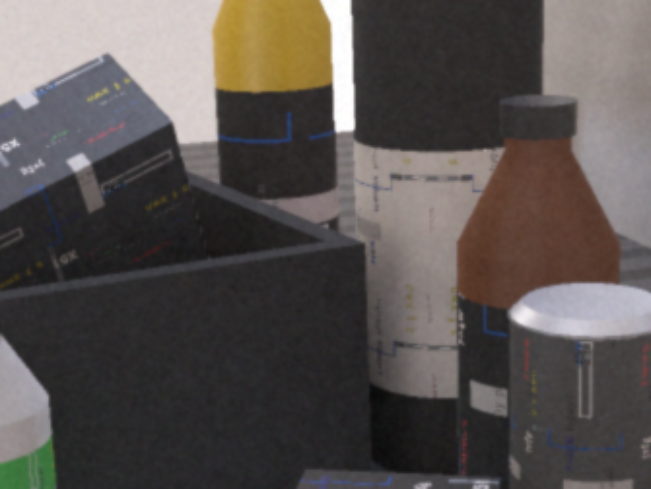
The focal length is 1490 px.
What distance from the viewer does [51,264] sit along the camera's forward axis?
0.640 metres

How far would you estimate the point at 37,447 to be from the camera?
0.529 m

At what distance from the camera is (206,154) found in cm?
156.5

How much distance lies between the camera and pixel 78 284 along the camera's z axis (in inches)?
23.45

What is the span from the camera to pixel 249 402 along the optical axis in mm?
636

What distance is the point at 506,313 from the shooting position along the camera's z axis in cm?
57.4

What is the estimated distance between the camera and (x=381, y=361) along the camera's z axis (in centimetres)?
70.0

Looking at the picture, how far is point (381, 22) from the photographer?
0.660 m
